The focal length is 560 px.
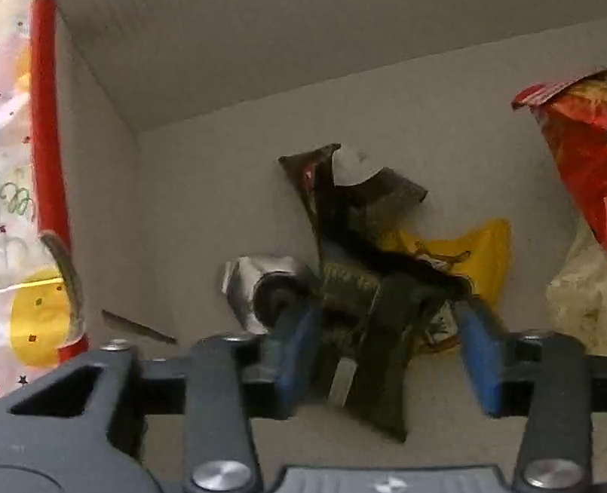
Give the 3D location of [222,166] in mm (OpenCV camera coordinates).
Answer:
(-37, -35, 248)

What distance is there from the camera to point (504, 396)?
3.78 inches

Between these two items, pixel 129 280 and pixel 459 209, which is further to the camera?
pixel 459 209

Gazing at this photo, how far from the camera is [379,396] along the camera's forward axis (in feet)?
0.666

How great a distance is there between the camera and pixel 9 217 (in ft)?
0.828

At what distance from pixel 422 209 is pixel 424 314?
0.055 m

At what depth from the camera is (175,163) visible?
25.0 centimetres

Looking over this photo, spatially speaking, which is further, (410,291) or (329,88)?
(329,88)

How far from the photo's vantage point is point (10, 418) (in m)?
0.073

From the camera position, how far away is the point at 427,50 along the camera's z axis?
0.823ft

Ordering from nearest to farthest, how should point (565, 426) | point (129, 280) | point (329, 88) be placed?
point (565, 426)
point (129, 280)
point (329, 88)

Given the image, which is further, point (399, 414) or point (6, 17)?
point (6, 17)

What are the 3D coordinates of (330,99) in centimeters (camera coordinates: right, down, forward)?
(1.2, -6.7, 25.3)

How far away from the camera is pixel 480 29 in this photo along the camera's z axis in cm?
24.3

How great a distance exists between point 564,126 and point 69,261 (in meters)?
0.165

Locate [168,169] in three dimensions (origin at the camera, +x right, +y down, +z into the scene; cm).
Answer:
(-6.2, -3.4, 24.9)

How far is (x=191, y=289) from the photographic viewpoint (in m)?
0.235

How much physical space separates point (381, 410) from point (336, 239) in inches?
2.62

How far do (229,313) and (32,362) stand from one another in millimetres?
98

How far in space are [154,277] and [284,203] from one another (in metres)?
0.064

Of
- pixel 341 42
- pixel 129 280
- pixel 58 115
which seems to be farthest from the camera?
pixel 341 42

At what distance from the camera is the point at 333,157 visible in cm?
19.2

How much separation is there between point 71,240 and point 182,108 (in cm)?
11.9
